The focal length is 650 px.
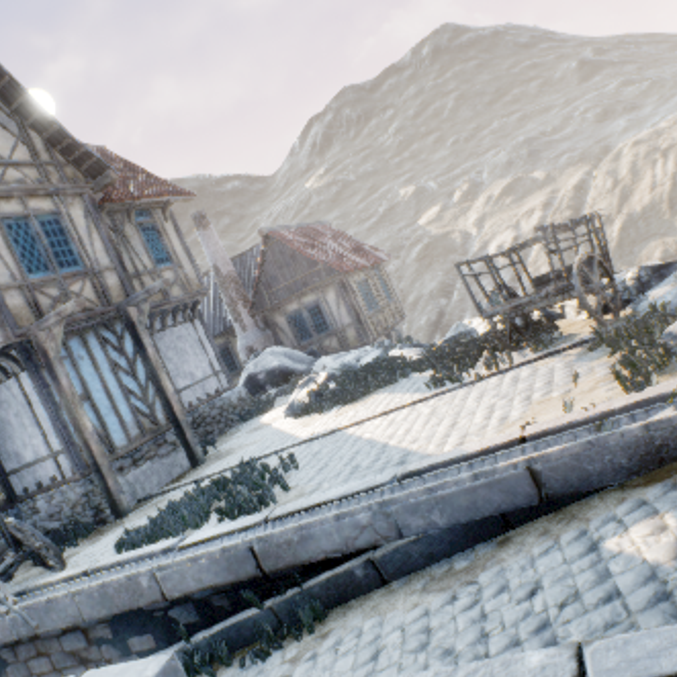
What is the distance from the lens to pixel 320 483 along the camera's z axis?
857 centimetres

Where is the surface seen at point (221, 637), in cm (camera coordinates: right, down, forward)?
(-141, 355, 761)

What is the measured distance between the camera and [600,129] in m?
74.5

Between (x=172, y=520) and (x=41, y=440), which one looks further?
(x=41, y=440)

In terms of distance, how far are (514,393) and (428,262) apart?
189 ft

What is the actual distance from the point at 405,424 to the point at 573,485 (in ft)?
13.1

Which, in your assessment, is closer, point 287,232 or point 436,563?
point 436,563

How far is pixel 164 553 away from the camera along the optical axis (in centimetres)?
806

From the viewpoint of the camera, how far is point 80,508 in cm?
1235

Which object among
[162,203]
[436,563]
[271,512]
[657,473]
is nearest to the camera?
[657,473]

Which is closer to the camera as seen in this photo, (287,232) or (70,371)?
(70,371)

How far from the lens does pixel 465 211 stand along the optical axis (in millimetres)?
73994

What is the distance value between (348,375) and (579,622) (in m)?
10.4

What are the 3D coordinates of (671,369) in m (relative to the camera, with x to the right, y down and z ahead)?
(3.41, 0.33, 7.13)

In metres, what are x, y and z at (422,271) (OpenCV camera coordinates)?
(7.83, -6.48, 64.74)

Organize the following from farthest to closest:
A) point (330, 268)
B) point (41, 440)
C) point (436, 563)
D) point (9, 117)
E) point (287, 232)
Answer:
point (287, 232) → point (330, 268) → point (9, 117) → point (41, 440) → point (436, 563)

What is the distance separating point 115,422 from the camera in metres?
13.6

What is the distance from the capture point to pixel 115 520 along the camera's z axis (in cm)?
1235

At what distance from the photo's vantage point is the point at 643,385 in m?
6.49

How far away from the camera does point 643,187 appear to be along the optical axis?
53.6 m

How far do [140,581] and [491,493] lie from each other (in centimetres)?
443

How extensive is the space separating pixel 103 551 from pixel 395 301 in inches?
912

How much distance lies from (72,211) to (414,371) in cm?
849
